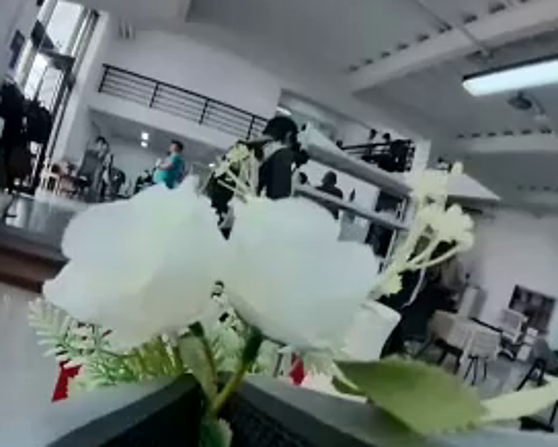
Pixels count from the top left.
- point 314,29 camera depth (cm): 270.6
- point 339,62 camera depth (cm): 321.5
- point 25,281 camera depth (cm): 181.4
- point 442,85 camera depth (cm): 300.6
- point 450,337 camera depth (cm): 311.1
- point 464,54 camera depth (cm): 217.3
